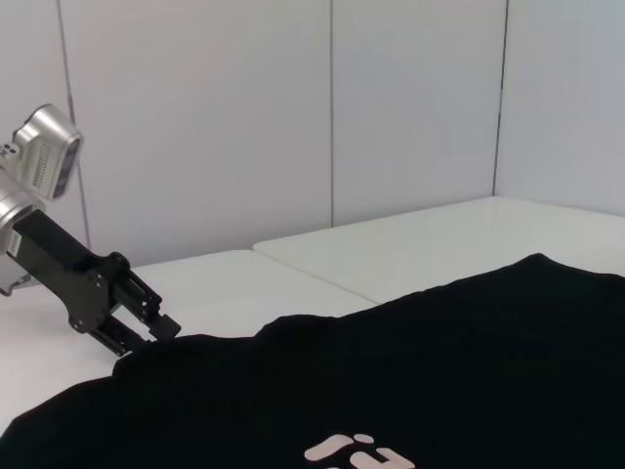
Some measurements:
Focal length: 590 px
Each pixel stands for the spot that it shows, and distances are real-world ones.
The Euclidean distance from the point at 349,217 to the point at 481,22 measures 426 millimeters.
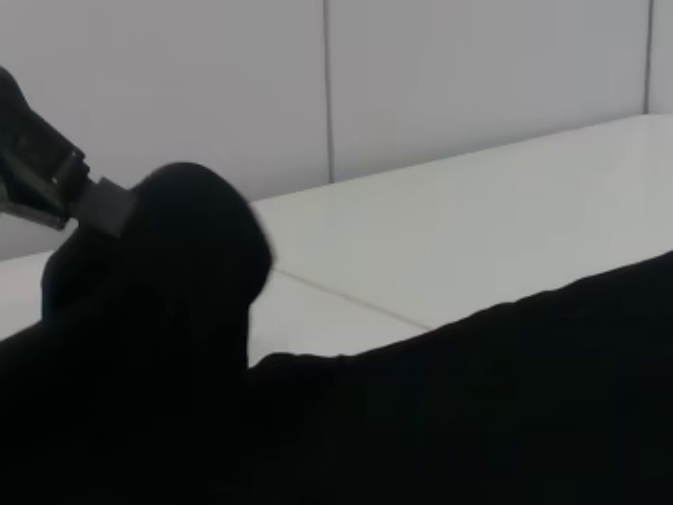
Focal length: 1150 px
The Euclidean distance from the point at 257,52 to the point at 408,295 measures 304 millimeters.
